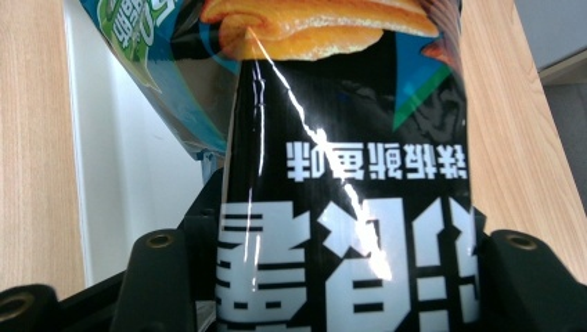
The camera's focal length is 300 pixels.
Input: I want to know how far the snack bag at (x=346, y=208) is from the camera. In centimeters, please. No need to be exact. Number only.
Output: 6
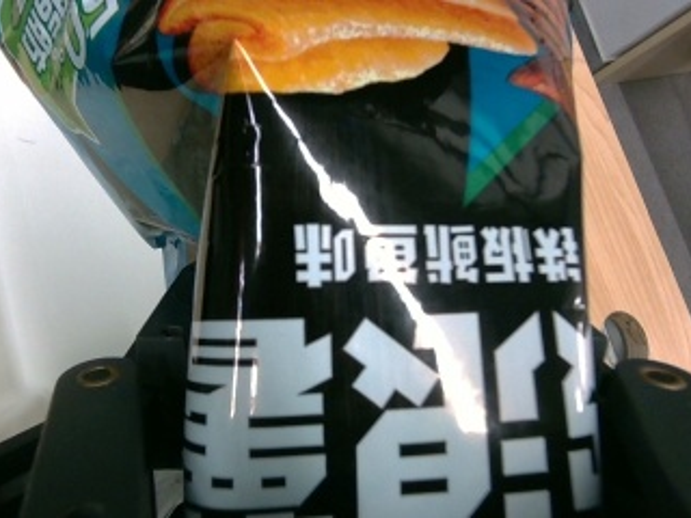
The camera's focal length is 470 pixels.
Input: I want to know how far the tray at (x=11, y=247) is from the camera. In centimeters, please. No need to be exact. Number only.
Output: 22
